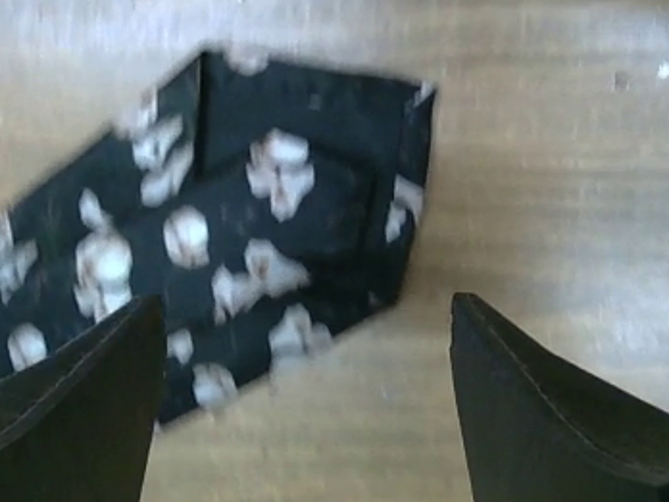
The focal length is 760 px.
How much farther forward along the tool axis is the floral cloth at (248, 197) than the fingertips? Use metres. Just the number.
0.039
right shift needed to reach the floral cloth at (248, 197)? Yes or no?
No.
